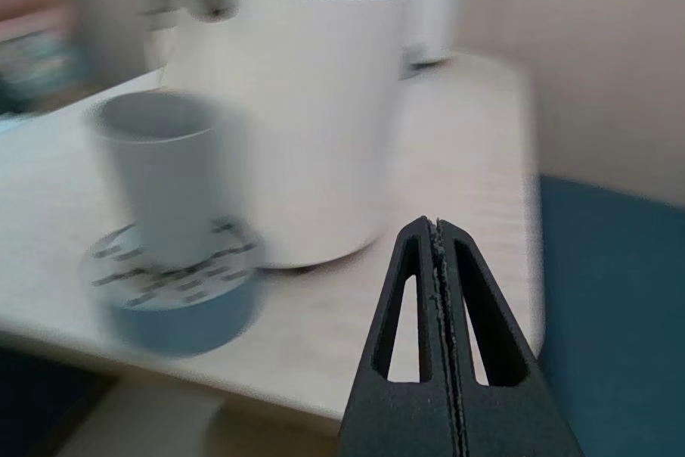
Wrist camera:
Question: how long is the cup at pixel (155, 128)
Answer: 4.9 inches

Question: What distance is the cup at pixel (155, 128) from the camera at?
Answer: 13.7 inches

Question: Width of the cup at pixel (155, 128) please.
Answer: 2.9 inches

